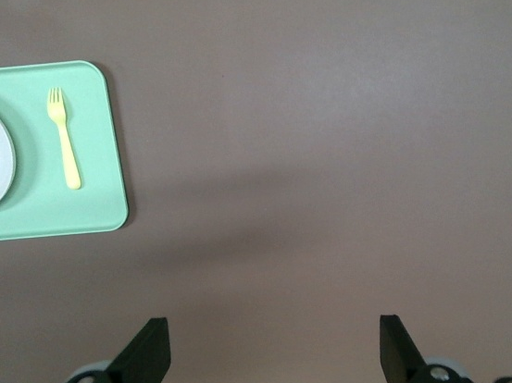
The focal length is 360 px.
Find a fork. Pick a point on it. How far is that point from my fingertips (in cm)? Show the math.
Where the fingertips would meet: at (274, 321), depth: about 16.4 cm
Fork: at (62, 139), depth: about 55.7 cm
Forward = object depth - fingertip depth = 55.7 - 16.4 = 39.3 cm
Right of the fingertips: about -35.9 cm
Down from the fingertips: about -14.1 cm
Total distance = sqrt(forward^2 + right^2 + down^2) = sqrt(39.3^2 + (-35.9)^2 + (-14.1)^2) = 55.1 cm
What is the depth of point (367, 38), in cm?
52.5
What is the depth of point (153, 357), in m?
0.132
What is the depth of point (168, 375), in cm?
63.1
